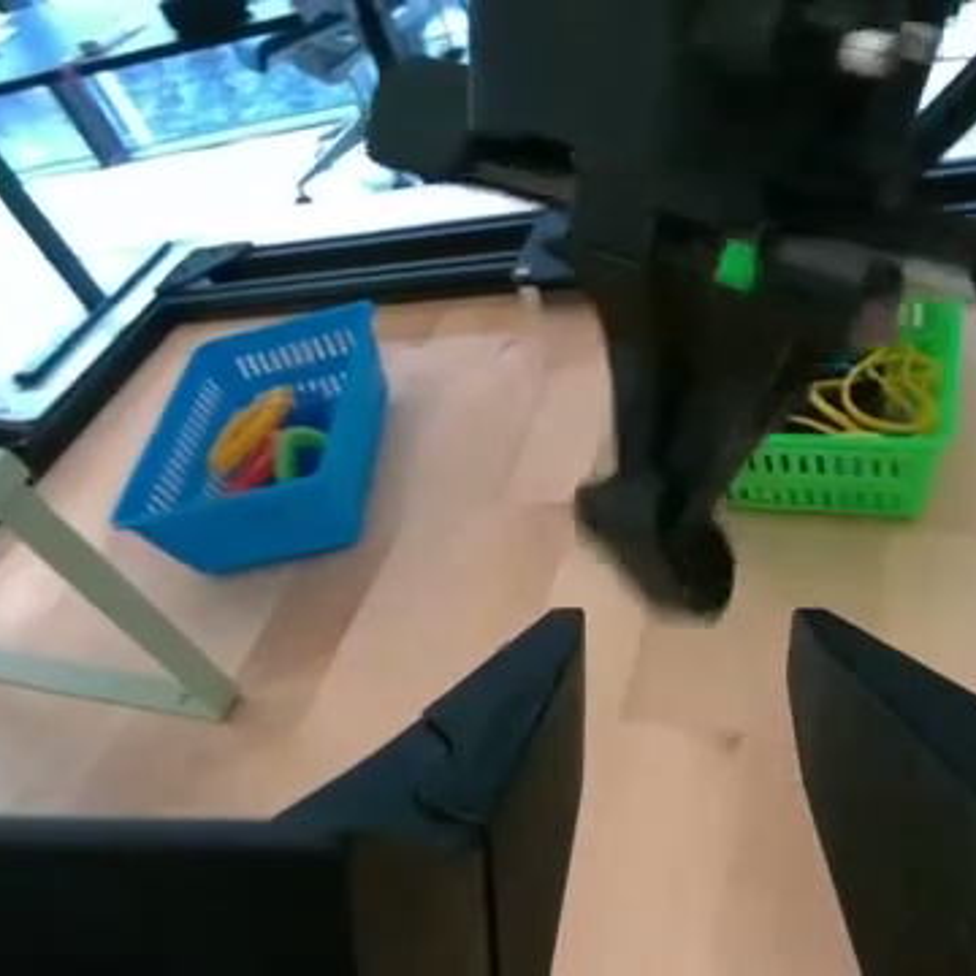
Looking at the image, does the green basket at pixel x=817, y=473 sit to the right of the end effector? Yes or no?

Yes.

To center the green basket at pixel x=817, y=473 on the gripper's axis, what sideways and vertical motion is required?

Move the gripper 0.075 metres right and 0.057 metres down.

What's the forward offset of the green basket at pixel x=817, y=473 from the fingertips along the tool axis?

Estimated 0.242 metres.

